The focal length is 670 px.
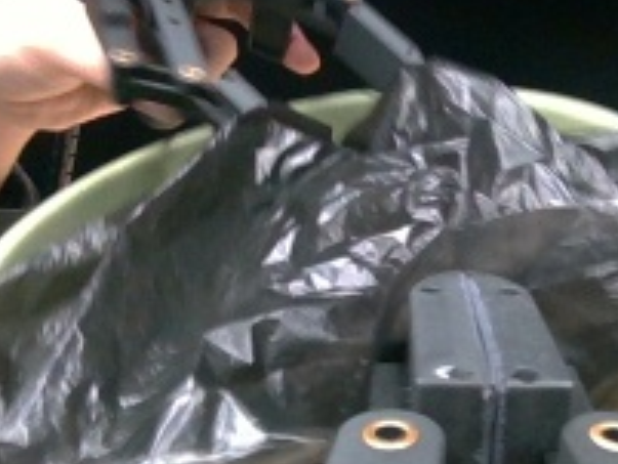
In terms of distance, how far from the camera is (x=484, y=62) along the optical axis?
1235 millimetres

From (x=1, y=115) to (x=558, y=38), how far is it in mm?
1143

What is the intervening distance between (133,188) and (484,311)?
0.659 feet

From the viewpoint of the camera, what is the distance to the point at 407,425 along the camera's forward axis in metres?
0.073

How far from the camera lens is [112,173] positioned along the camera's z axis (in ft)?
0.894

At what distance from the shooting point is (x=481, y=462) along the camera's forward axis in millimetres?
78

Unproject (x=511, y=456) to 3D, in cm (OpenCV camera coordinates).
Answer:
(2.5, 2.7, 7.7)

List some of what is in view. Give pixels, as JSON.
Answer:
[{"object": "bag", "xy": [207, 290]}]

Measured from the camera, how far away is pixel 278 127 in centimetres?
20.5

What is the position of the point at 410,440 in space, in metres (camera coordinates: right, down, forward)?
(0.011, 0.023, 0.070)

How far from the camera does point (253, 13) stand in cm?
29.2

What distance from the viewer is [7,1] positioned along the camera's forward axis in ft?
0.978

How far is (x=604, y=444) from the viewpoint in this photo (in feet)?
0.220
